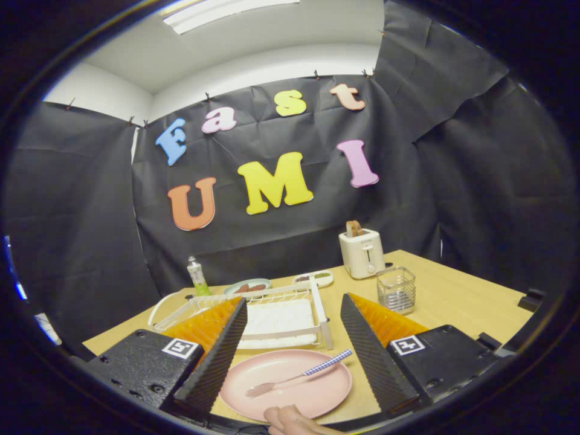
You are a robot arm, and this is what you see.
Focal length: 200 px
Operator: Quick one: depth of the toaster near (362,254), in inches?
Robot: It's roughly 23.9 in from the lens.
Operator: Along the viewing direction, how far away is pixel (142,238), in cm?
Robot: Maybe 91.0 cm.
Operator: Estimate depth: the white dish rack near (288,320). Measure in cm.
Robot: 41.9 cm.
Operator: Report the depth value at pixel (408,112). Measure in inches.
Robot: Around 32.2 in.
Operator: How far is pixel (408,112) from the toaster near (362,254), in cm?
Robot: 98.8 cm
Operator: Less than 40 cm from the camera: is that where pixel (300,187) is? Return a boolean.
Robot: false
